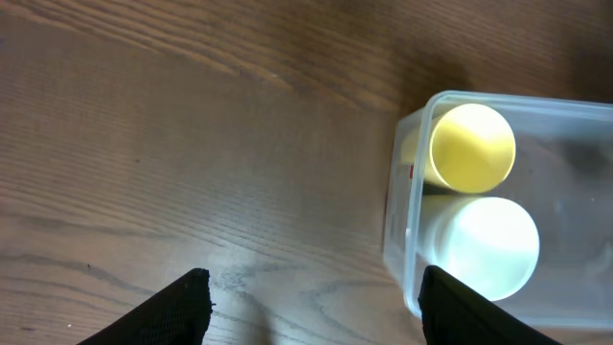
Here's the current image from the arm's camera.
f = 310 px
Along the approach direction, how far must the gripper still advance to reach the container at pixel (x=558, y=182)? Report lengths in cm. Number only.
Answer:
25.3
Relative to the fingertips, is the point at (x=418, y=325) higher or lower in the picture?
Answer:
lower
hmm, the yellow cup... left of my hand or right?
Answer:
right
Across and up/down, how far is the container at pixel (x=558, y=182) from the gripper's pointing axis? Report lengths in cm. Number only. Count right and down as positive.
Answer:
(29.6, 9.9)
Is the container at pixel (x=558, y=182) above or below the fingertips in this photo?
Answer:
above
